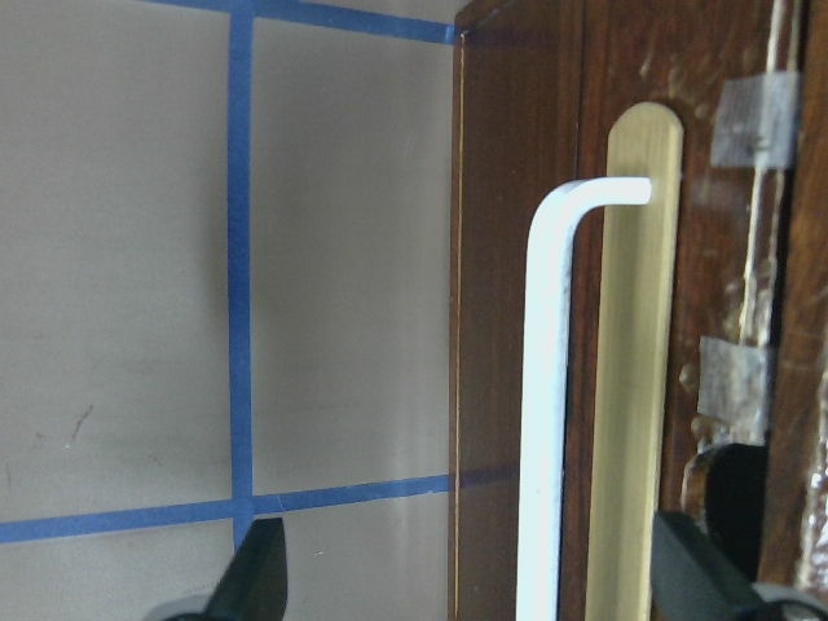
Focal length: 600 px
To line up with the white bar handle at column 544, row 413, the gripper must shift right.
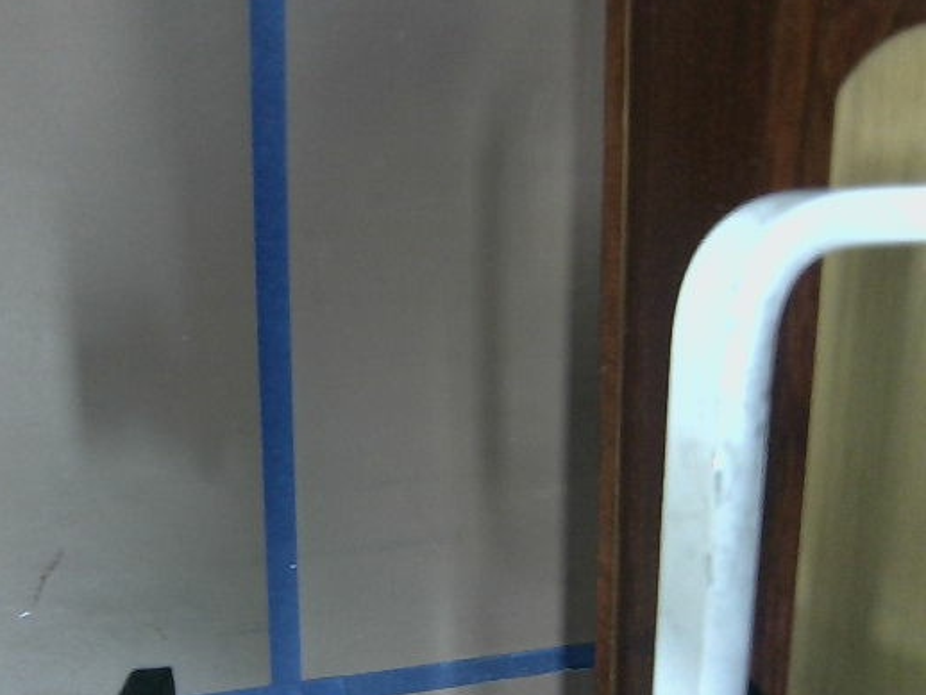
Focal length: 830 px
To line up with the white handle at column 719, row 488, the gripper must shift right.
